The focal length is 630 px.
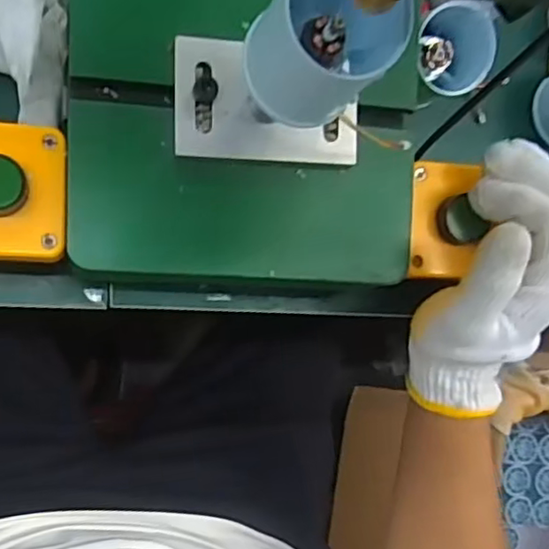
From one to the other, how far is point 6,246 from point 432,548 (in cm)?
34.8

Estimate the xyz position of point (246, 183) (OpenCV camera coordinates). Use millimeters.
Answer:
(-17, -47, 349)

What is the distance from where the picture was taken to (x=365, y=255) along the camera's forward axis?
1.212 ft

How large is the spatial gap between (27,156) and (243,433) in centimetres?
33.8

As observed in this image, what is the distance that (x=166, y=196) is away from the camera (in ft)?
1.103

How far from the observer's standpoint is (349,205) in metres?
0.366

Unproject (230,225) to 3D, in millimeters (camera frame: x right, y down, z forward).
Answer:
(-26, -25, 349)

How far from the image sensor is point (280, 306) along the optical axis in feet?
1.392

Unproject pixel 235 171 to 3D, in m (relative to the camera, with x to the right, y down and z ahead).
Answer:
(-0.023, -0.053, 0.347)

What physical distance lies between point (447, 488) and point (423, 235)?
178mm

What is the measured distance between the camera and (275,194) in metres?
0.355

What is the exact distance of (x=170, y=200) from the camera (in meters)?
0.337

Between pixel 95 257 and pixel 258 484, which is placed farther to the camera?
pixel 258 484

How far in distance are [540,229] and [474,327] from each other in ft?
0.195

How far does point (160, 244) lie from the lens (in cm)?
33.8

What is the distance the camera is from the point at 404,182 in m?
0.377

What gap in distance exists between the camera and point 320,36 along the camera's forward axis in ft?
0.887

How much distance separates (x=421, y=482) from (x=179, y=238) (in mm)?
251

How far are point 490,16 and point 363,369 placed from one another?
559 millimetres
